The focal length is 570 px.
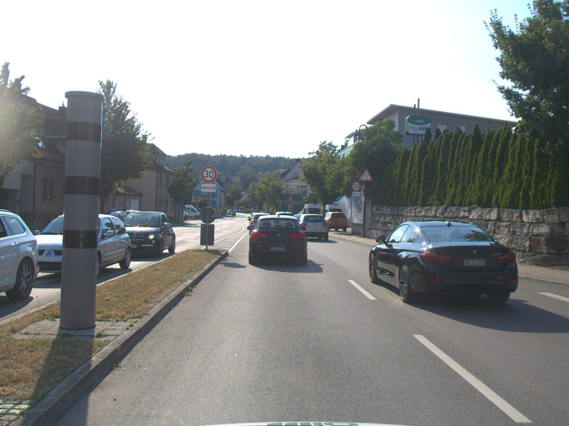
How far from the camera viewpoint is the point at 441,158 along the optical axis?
89.4ft

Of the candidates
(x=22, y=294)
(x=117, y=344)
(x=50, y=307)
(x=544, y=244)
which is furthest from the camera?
(x=544, y=244)

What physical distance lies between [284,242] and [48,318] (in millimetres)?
9452

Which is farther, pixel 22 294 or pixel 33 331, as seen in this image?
pixel 22 294

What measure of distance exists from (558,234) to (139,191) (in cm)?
5947

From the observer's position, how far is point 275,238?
1637cm

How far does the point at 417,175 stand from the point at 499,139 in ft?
25.0

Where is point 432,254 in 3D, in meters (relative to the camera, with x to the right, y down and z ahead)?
(2.33, 0.63, 9.04)

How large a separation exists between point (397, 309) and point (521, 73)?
8.82 metres

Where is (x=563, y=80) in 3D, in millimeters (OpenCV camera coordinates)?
(6958, -3152, 14354)

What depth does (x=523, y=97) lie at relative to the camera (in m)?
15.8

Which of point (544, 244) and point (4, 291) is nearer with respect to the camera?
point (4, 291)

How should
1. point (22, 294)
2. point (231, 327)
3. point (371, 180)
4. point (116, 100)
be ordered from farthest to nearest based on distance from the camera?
point (116, 100) > point (371, 180) > point (22, 294) > point (231, 327)

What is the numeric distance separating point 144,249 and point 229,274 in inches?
225

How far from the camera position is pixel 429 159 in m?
28.7

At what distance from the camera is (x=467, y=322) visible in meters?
8.29

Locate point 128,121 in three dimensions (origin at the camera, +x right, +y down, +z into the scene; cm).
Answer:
(-1233, -693, 4547)

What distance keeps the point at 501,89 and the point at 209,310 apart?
11.0 meters

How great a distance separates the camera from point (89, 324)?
6.69 meters

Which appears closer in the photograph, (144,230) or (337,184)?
(144,230)

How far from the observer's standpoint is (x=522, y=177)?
66.2 feet

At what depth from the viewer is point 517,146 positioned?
2065 cm

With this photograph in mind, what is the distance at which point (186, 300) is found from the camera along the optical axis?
986 centimetres
